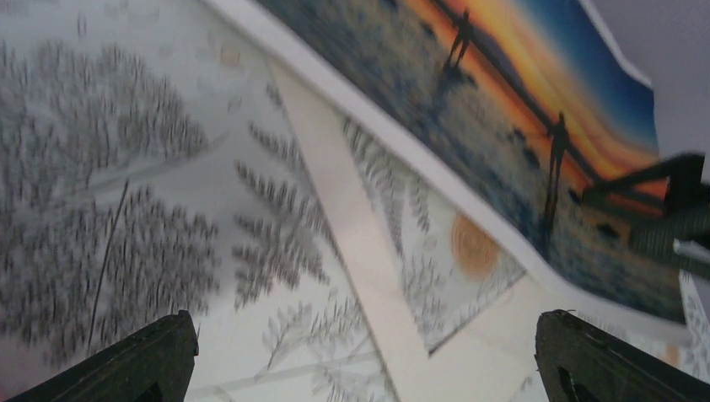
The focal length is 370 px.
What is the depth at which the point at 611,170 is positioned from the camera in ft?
1.026

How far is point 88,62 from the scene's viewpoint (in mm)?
122

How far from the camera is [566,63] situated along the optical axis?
0.308m

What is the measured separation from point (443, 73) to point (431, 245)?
0.341 feet

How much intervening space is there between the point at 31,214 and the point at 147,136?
0.134 ft

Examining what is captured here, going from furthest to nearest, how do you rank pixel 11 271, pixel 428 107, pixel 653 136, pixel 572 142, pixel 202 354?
1. pixel 653 136
2. pixel 572 142
3. pixel 428 107
4. pixel 202 354
5. pixel 11 271

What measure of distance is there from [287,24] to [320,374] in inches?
5.93

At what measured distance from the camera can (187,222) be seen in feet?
0.427

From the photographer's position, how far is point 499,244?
0.725 feet

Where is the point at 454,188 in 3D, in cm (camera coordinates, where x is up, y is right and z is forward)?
(0.7, 5.6, 20.5)

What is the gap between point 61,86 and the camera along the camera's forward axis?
0.117m

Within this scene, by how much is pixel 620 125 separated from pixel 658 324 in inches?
7.33

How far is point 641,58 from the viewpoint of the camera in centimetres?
38.2

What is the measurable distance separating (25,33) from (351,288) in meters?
0.145

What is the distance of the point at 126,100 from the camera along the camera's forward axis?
0.126 metres

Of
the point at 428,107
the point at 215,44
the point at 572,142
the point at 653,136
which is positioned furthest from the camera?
the point at 653,136

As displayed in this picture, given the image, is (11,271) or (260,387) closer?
(11,271)

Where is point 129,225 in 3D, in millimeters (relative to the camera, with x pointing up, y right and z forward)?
(-8, -75, 120)

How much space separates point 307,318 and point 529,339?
0.151 m

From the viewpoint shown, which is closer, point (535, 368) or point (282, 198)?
point (282, 198)

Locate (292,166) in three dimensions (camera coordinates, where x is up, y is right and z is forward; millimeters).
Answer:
(15, -27, 156)

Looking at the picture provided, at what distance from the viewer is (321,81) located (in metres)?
0.168
